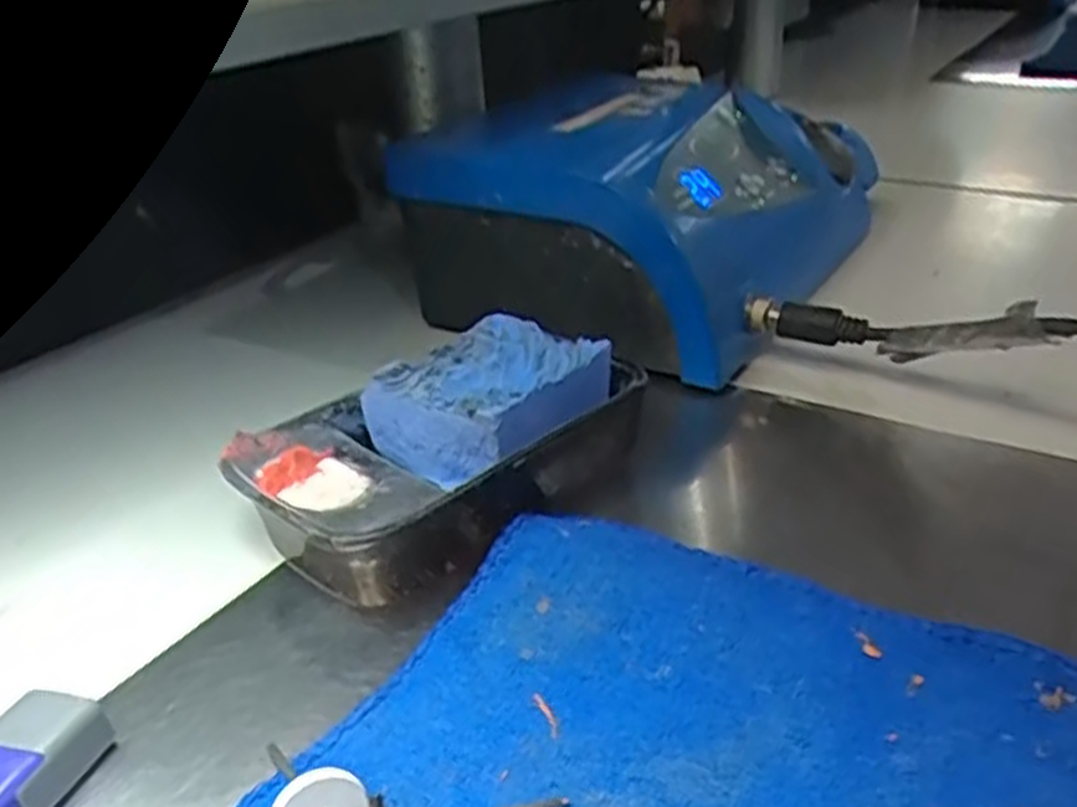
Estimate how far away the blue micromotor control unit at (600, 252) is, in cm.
46.3
